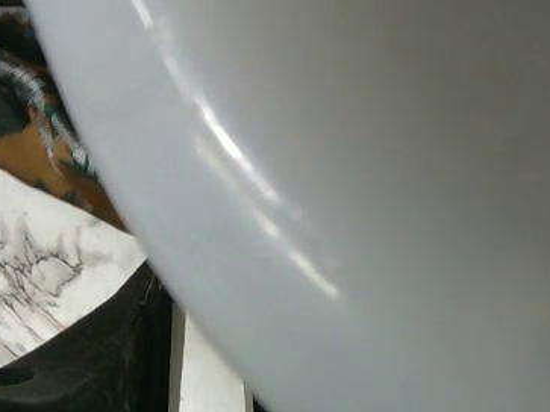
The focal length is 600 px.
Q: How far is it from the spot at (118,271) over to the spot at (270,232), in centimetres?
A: Approximately 14.8 cm
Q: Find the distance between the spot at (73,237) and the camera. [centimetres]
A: Approximately 19.9 cm
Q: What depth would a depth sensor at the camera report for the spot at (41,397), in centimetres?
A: Approximately 5.7 cm
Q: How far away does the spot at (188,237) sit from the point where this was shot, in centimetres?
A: Approximately 5.8 cm
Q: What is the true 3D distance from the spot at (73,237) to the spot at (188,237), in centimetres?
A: Approximately 15.4 cm
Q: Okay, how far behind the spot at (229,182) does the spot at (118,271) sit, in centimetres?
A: Approximately 13.7 cm
